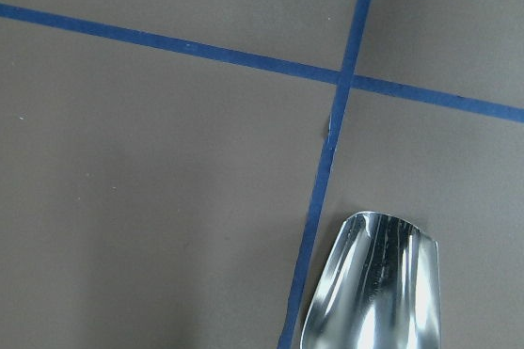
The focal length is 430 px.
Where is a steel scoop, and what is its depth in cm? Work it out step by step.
Location: (374, 321)
Edge pixels: (305, 319), (439, 319)
Apparent span = 439 - 305 = 134 px
True span ~ 9.7 cm
Depth = focal length * true span / apparent span = 430 * 9.7 / 134 = 31.1 cm
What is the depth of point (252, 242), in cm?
34.2
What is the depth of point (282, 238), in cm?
34.1
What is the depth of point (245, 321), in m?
0.346
